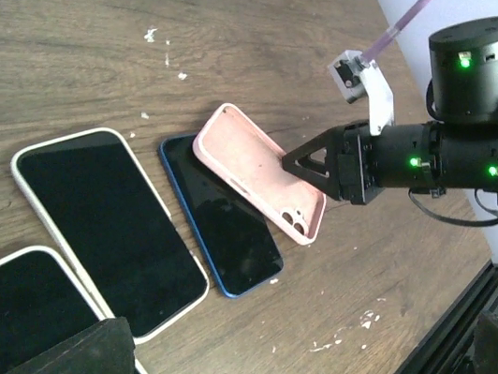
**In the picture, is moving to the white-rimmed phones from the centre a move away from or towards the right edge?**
Away from

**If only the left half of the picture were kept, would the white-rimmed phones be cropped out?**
No

